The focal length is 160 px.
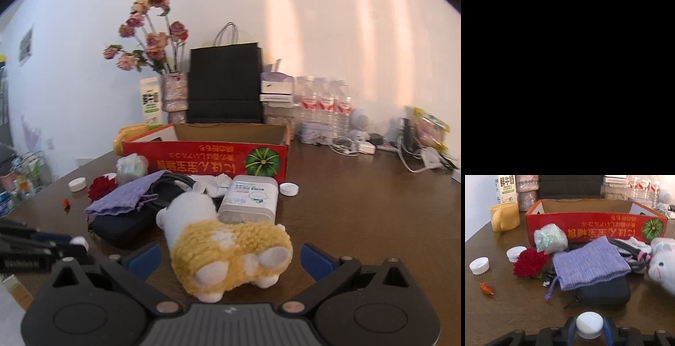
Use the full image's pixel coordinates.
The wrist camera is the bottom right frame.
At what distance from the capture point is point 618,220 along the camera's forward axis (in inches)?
13.60

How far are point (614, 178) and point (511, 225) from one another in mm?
439

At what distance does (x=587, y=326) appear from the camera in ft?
0.422

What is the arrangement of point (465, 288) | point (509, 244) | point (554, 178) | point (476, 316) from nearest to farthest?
1. point (476, 316)
2. point (465, 288)
3. point (509, 244)
4. point (554, 178)

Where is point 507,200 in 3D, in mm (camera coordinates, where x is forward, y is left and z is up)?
(621, 264, 252)

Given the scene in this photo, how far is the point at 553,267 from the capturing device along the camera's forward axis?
25.6cm

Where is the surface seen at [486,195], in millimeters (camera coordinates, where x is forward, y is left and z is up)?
(757, 459, 360)

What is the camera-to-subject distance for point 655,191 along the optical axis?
2.307ft

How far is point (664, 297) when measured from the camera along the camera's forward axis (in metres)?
0.211

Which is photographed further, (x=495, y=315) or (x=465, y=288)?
(x=465, y=288)

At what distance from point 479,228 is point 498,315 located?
2.720 ft

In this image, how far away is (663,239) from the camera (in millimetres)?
295

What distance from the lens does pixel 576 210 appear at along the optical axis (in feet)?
1.824

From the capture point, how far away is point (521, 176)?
61.1cm

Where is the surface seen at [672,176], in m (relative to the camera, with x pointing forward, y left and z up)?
(0.693, -0.542, 0.492)

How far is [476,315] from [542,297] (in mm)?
102

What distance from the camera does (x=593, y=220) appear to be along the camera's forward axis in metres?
0.345

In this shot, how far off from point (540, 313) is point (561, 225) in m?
0.206

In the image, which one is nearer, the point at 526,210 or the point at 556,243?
the point at 556,243

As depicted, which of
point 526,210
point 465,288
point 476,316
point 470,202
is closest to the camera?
point 476,316

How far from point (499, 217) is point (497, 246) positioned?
0.308 ft

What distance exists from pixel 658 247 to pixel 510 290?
267 mm

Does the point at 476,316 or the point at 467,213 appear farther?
the point at 467,213
